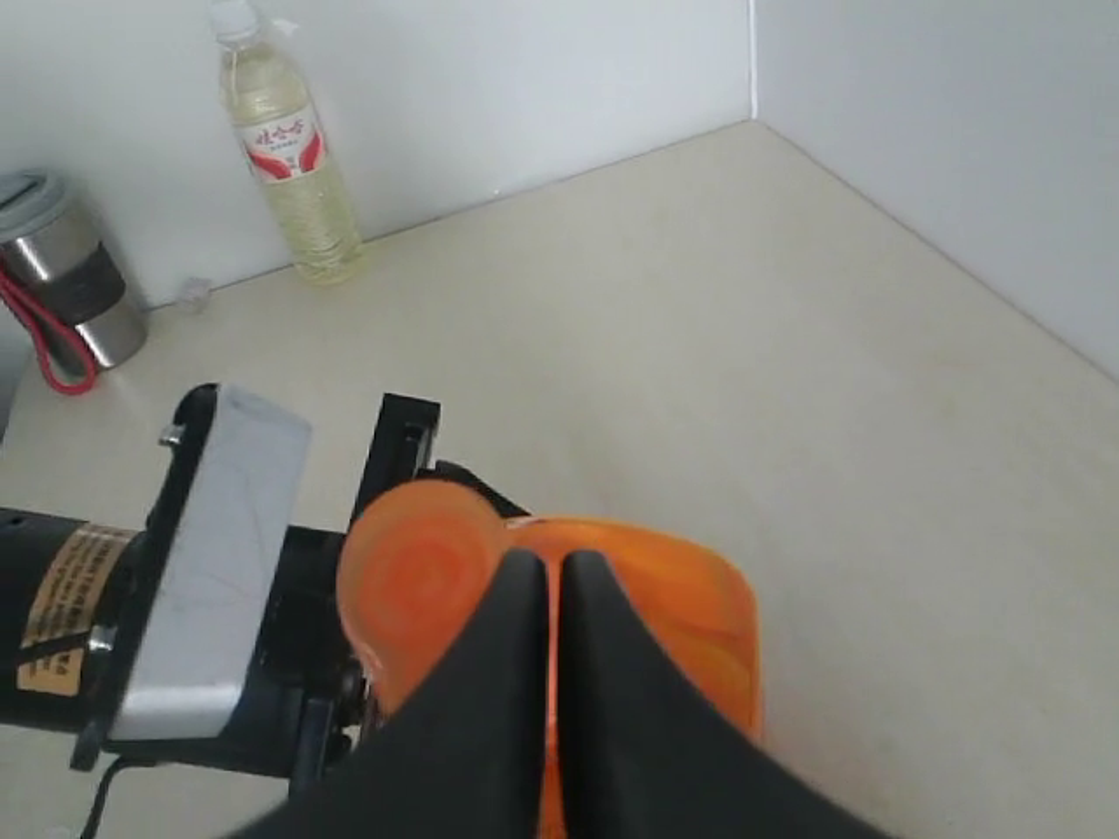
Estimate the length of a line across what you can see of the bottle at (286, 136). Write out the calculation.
Actual size ≈ 5.9 cm
Edges: (247, 154), (318, 123)
Apparent size = √((318 - 247)² + (154 - 123)²) = 77 px
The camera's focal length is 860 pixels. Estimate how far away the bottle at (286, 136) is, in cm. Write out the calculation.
Depth = focal length × actual size / apparent size = 860 × 5.9 / 77 = 65.9 cm
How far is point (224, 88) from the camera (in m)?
0.656
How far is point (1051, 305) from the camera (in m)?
0.554
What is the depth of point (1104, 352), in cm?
52.6
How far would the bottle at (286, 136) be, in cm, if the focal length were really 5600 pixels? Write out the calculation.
Depth = focal length × actual size / apparent size = 5600 × 5.9 / 77 = 429.1 cm
